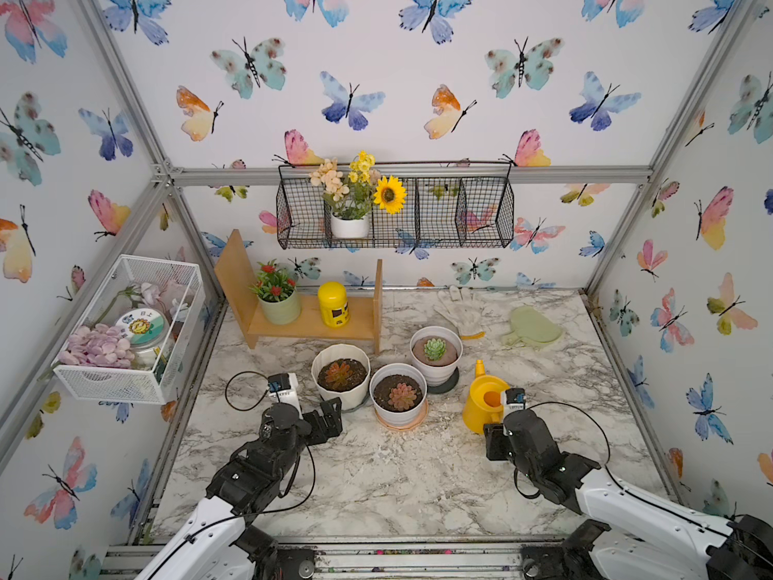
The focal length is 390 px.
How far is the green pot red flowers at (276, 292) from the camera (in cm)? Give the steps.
Edges: (257, 301), (295, 284)
Actual span ~ 10.4 cm
Span in the image = sqrt((295 - 257)**2 + (301 - 284)**2) = 42 px
Depth = focal length * actual span / span in the image = 390 * 10.4 / 42 = 96.6 cm
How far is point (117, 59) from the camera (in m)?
0.761
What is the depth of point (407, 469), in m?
0.880
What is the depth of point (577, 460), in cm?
63.7
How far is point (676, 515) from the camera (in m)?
0.489
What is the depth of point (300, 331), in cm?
105.1
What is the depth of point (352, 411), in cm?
96.3
